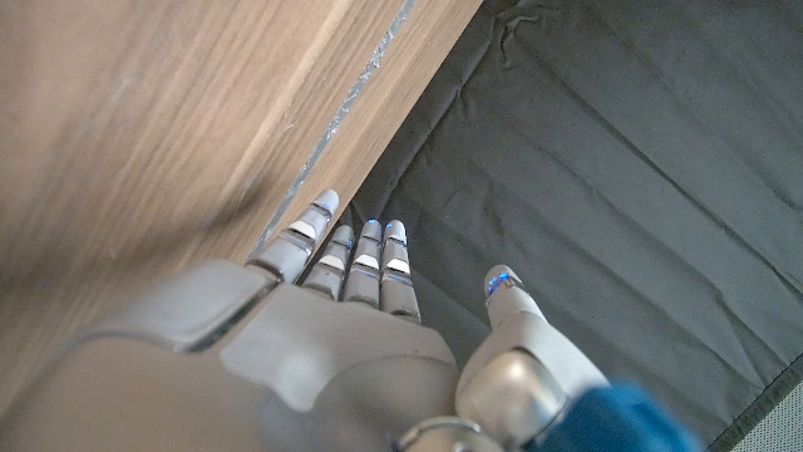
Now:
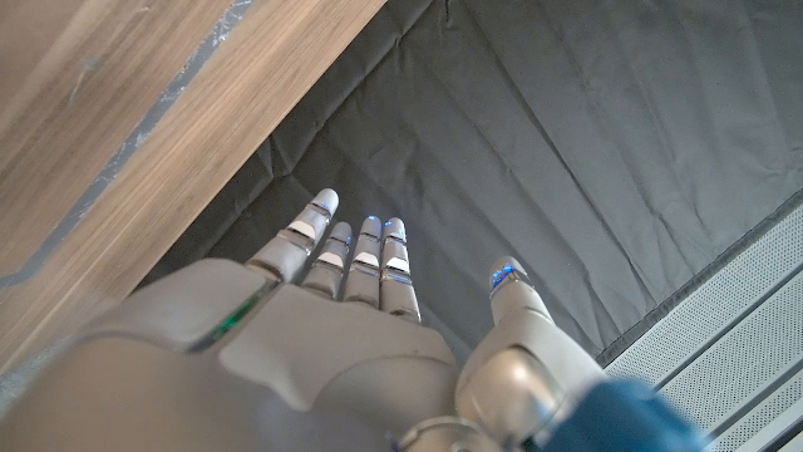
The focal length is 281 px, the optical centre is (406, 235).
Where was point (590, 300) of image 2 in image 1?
[730, 325]
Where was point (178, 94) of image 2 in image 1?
[298, 188]
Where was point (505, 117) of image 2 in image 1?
[581, 138]
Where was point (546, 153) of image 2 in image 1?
[637, 165]
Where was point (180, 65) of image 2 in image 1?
[303, 164]
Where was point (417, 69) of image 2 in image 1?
[481, 113]
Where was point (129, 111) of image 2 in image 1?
[266, 212]
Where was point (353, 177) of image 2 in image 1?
[430, 228]
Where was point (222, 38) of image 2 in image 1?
[333, 131]
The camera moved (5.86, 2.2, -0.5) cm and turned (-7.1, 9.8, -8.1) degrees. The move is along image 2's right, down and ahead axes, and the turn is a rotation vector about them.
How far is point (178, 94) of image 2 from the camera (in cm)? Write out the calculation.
Match in image 1: (298, 188)
Lens distortion: small, but non-square pixels can throw off triangulation
Depth ≈ 23.5 cm
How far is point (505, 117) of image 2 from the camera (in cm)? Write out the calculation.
Match in image 1: (581, 138)
Lens distortion: small, but non-square pixels can throw off triangulation
Depth ≈ 51.0 cm
